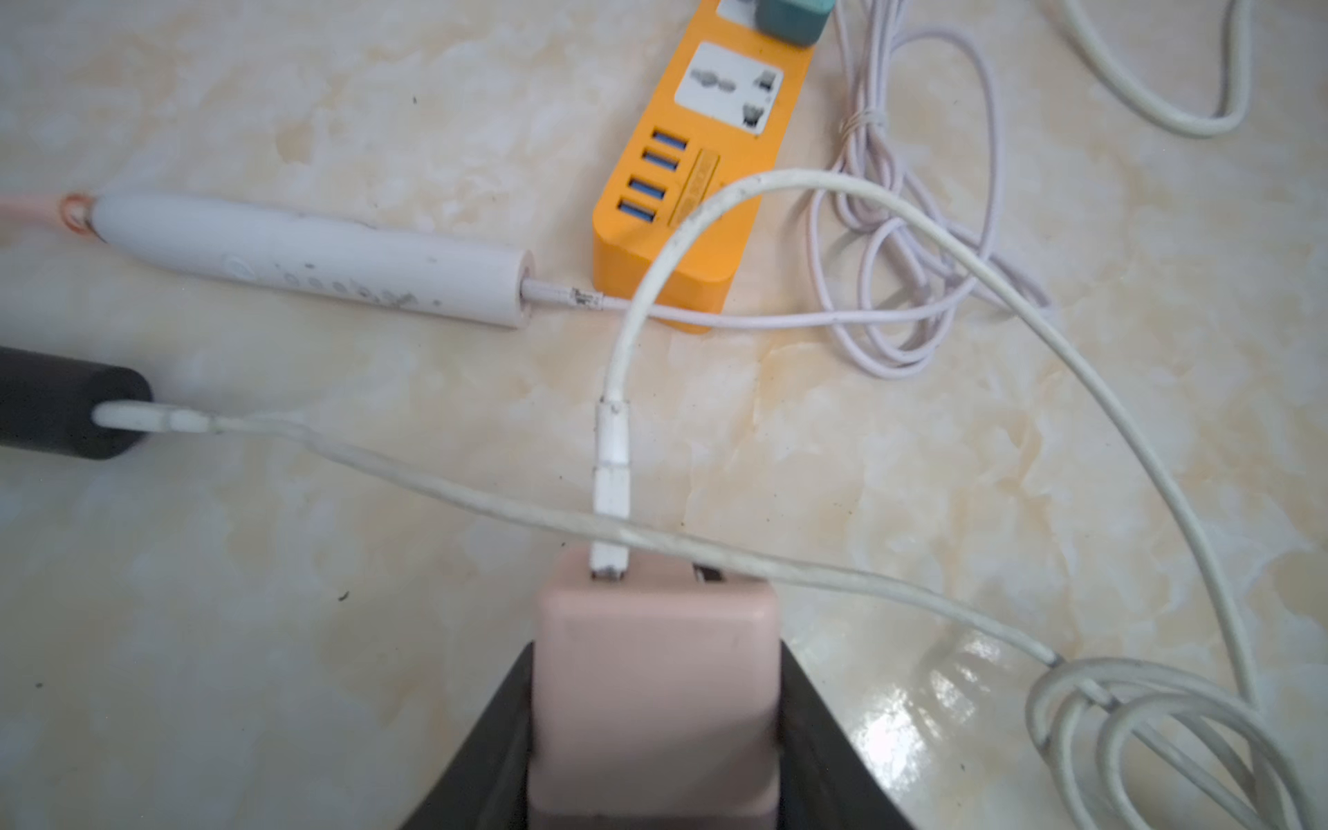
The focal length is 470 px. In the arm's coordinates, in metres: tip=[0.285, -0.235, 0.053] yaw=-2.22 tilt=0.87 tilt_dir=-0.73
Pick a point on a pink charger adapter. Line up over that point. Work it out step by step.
Pink charger adapter: at (653, 683)
Where the gripper would land: (658, 668)
Gap right in the image ≈ -0.004 m
Gap up in the image ≈ 0.001 m
Image right, in the arm's axes = (cos(yaw), sin(yaw)) = (cos(-2.22), sin(-2.22)) = (-0.605, -0.797)
Image up, in the arm's axes = (-sin(yaw), cos(yaw)) = (0.797, -0.605)
Move = gap right · image right + gap up · image up = -0.004 · (-0.605, -0.797) + 0.001 · (0.797, -0.605) = (0.003, 0.003) m
New position = tip + move = (0.285, -0.235) + (0.003, 0.003) = (0.288, -0.232) m
Distance to move = √(0.003² + 0.003²) = 0.004 m
Lined up before moving (within 0.02 m)? 0.004 < 0.02, so yes
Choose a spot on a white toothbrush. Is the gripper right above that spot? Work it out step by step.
White toothbrush: at (308, 258)
Where the gripper would land: (658, 668)
Gap right in the image ≈ -0.104 m
Gap up in the image ≈ 0.102 m
Image right, in the arm's axes = (cos(yaw), sin(yaw)) = (cos(-2.22), sin(-2.22)) = (-0.605, -0.797)
Image up, in the arm's axes = (-sin(yaw), cos(yaw)) = (0.797, -0.605)
Move = gap right · image right + gap up · image up = -0.104 · (-0.605, -0.797) + 0.102 · (0.797, -0.605) = (0.144, 0.021) m
New position = tip + move = (0.285, -0.235) + (0.144, 0.021) = (0.429, -0.214) m
Distance to move = √(0.144² + 0.021²) = 0.146 m
Lined up (within 0.02 m)? 0.146 ≥ 0.02, so no
